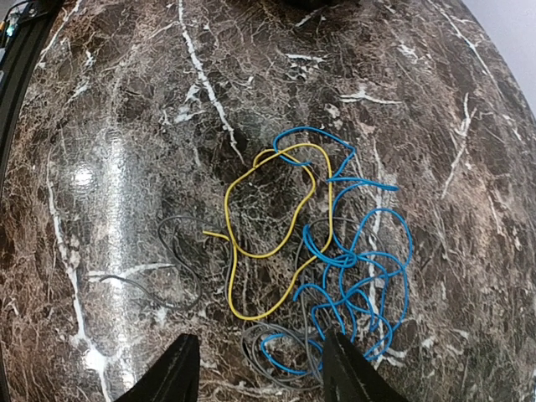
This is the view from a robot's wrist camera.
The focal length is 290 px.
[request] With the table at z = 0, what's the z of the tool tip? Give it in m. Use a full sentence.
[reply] The tool tip's height over the table is 0.105 m.
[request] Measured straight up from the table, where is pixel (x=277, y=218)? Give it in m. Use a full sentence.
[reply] Pixel (x=277, y=218) is 0.000 m above the table.
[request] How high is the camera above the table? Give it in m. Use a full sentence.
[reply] The camera is 0.209 m above the table.
